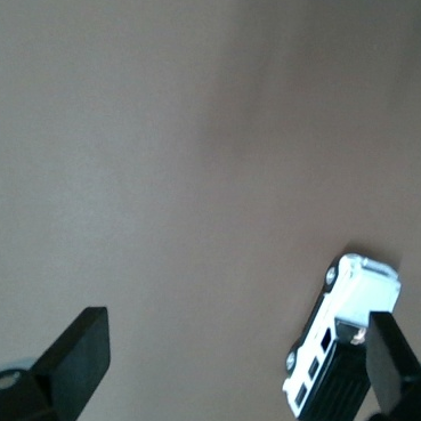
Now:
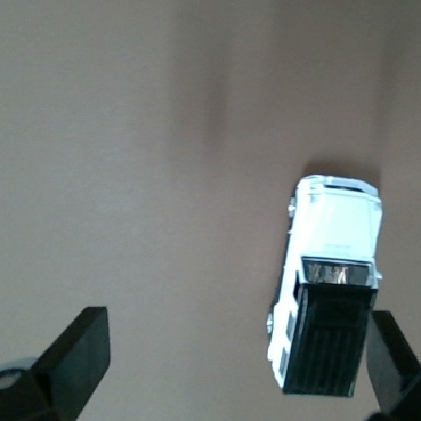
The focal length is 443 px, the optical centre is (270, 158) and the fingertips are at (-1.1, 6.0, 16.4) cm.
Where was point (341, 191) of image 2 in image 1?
[374, 274]
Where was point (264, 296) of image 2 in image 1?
[288, 337]
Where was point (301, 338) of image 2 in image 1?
[323, 380]
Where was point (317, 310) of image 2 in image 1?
[340, 362]
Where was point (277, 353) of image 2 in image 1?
[296, 386]
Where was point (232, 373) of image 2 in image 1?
[249, 395]
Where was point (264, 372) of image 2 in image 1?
[279, 399]
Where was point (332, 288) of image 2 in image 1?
[355, 347]
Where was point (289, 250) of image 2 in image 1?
[321, 308]
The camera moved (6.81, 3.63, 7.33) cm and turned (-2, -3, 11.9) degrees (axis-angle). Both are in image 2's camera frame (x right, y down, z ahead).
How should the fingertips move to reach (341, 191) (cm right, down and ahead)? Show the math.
In image 1: (374, 274)
Lens distortion: small
Corrected for the turn = (374, 274) rotated by (2, 3, -11.9) degrees = (418, 233)
Parallax in x = 418 - 341 = 77 px
Pixels from centre = 418 - 270 = 148 px
Depth = (focal length * move right - pixels from centre * move ahead) / parallax = (443 * 6.81 - 148 * 7.33) / 77 = (3016.83 - 1084.84) / 77 = 1931.99 / 77 = 25.1 cm
Right of the camera = (x - centre x) * depth / focal length = (341 - 270) * 25.1 / 443 = 4.0 cm
Down from the camera = (y - centre y) * depth / focal length = (191 - 158) * 25.1 / 443 = 1.9 cm
From the fingertips = (right, down, depth) - fingertips = (4.0, 1.9, 25.1) - (-1.1, 6.0, 16.4) = (5.1, -4.1, 8.7) cm
Between the fingers? no
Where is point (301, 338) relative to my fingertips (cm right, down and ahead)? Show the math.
In image 1: (323, 380)
Lens distortion: small
Corrected for the turn = (323, 380) rotated by (2, 3, -11.9) degrees = (388, 345)
Parallax in x = 388 - 301 = 87 px
Pixels from centre = 388 - 270 = 118 px
Depth = (focal length * move right - pixels from centre * move ahead) / parallax = (443 * 6.81 - 118 * 7.33) / 87 = (3016.83 - 864.94) / 87 = 2151.89 / 87 = 24.7 cm
Right of the camera = (x - centre x) * depth / focal length = (301 - 270) * 24.7 / 443 = 1.7 cm
Down from the camera = (y - centre y) * depth / focal length = (338 - 158) * 24.7 / 443 = 10.0 cm
From the fingertips = (right, down, depth) - fingertips = (1.7, 10.0, 24.7) - (-1.1, 6.0, 16.4) = (2.8, 4.0, 8.3) cm
Between the fingers? no
